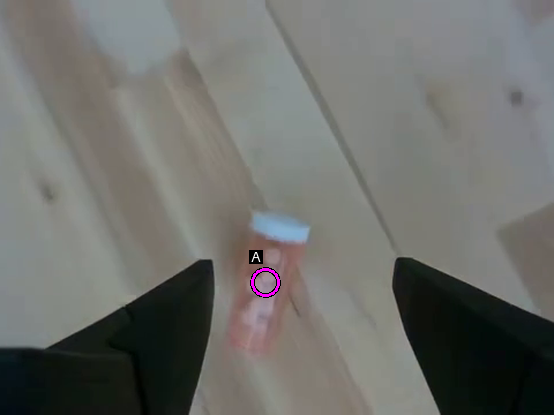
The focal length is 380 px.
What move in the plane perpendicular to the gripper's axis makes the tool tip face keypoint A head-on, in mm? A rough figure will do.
Left: 12 mm; down: 41 mm.
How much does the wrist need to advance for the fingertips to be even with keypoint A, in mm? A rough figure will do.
About 66 mm.
